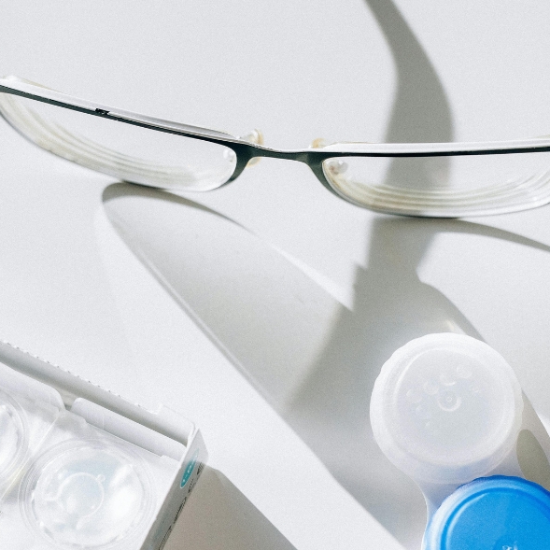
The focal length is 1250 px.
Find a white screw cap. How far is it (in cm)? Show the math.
Position in the image: (446, 408)
Endpoints: (372, 421), (521, 395)
Size in the image = √((521 - 372)² + (421 - 395)²) = 151 px
Real size ≈ 3.1 cm
Distance from the camera = focal length · real size / size in the image = 1250 · 3.1 / 151 = 25.7 cm
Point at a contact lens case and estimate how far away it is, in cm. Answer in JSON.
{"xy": [479, 482], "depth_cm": 24.6}
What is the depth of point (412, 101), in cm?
27.1
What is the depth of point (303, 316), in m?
0.266
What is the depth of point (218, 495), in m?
0.261
